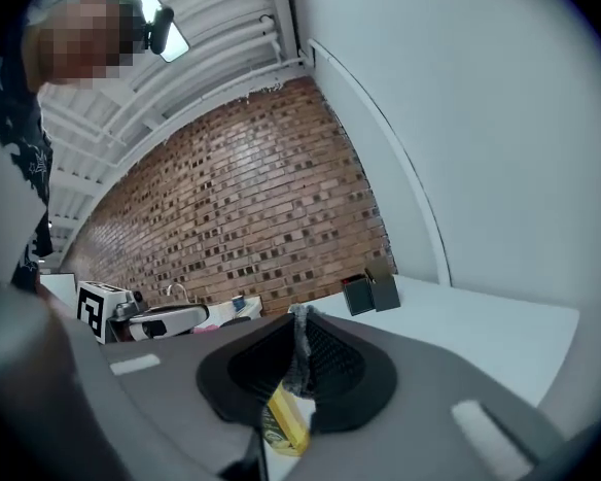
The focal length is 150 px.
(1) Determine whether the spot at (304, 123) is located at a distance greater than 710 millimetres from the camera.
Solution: yes
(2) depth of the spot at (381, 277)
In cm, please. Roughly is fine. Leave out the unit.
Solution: 47
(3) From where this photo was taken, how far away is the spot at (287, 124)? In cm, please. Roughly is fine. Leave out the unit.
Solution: 93
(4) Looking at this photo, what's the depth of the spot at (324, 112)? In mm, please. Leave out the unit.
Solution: 903
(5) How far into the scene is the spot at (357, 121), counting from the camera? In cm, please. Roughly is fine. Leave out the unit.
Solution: 67
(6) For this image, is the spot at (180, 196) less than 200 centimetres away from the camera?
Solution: yes
